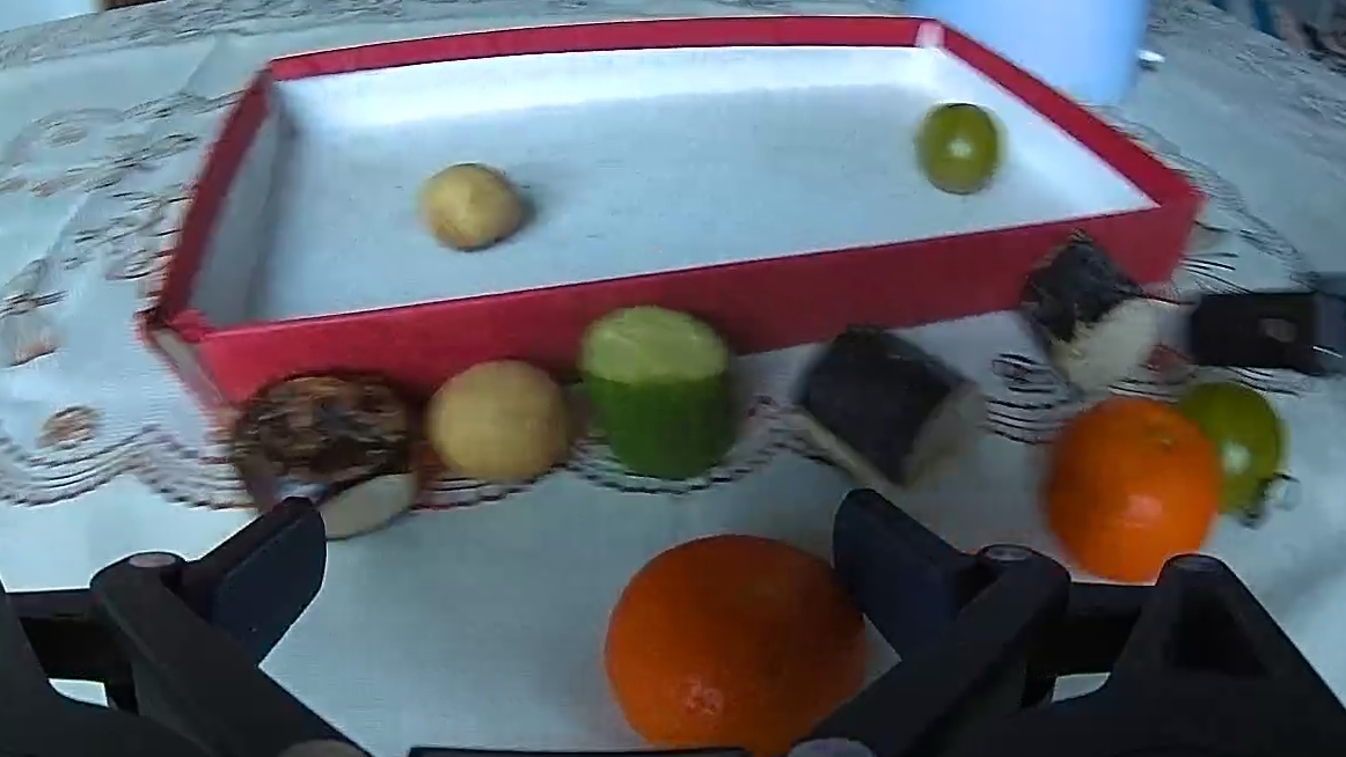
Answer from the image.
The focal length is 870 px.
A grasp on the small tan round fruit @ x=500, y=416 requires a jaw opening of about 3.2 cm.
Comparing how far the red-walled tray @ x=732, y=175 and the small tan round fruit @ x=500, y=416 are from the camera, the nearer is the small tan round fruit.
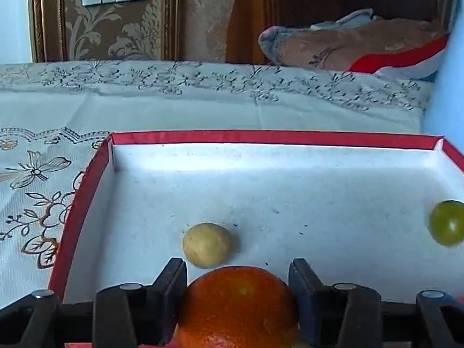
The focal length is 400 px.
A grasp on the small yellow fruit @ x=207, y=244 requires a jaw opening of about 3.0 cm.
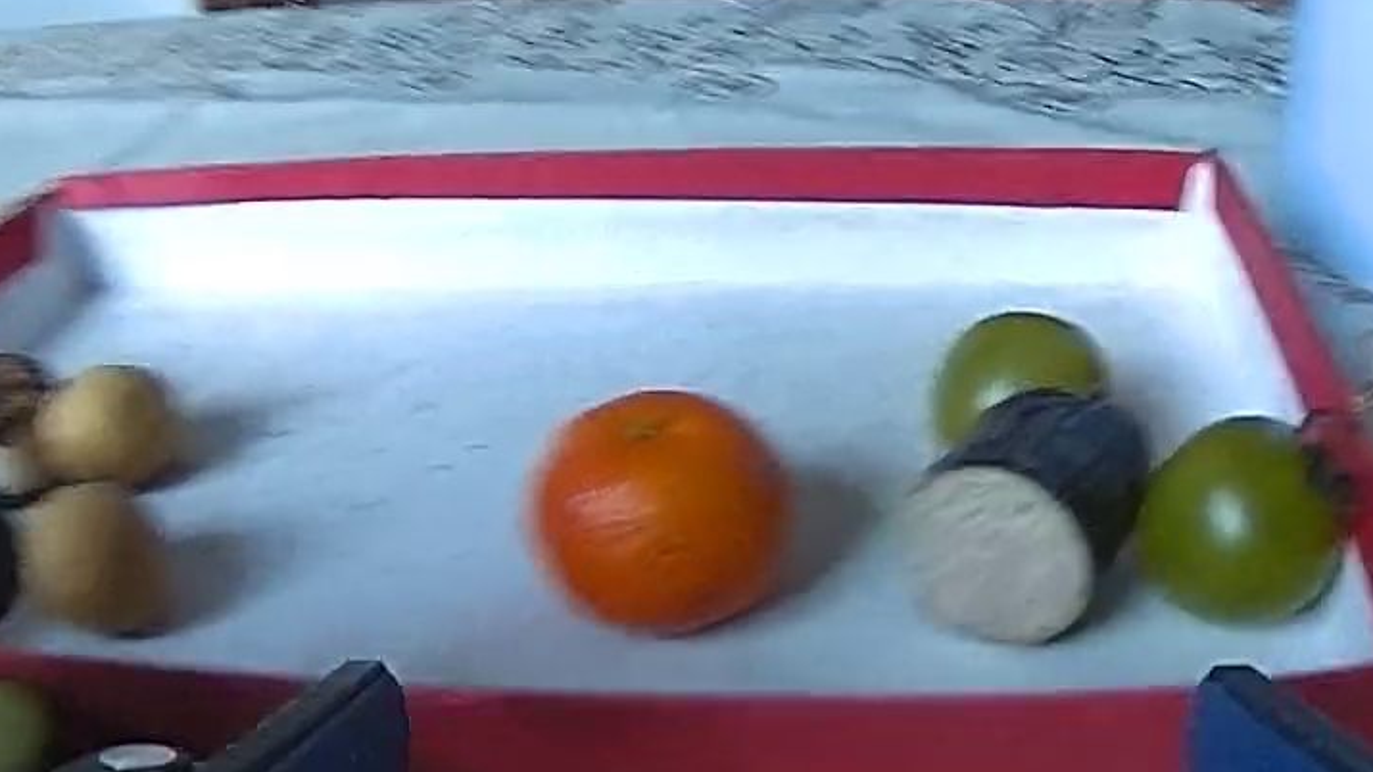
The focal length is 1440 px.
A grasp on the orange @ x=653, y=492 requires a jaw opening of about 4.3 cm.
